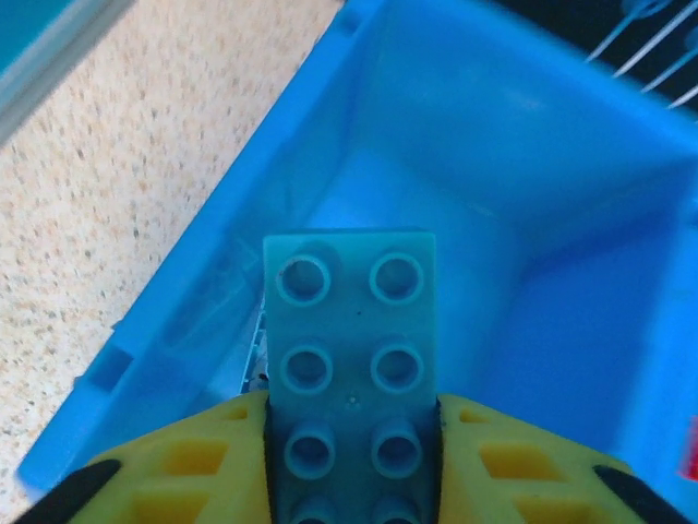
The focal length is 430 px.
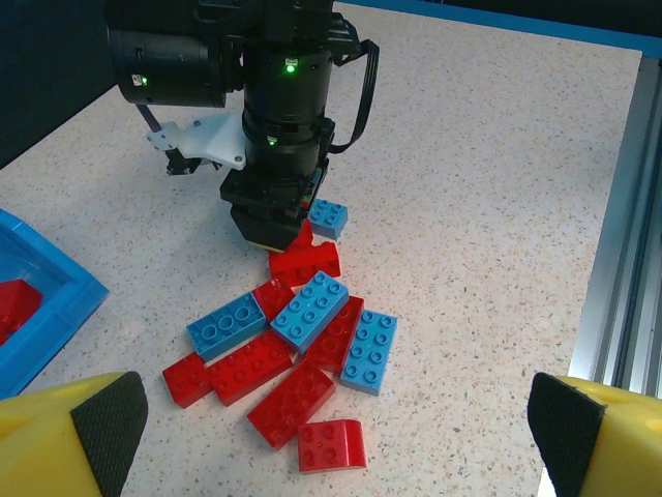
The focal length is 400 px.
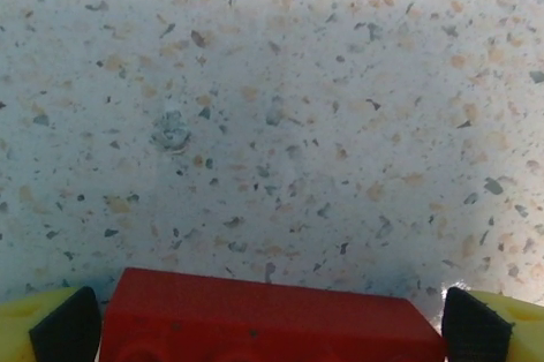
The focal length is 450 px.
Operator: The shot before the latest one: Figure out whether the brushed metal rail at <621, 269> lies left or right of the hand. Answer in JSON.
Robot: {"result": "right"}
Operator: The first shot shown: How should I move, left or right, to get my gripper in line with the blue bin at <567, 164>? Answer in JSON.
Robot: {"result": "right"}
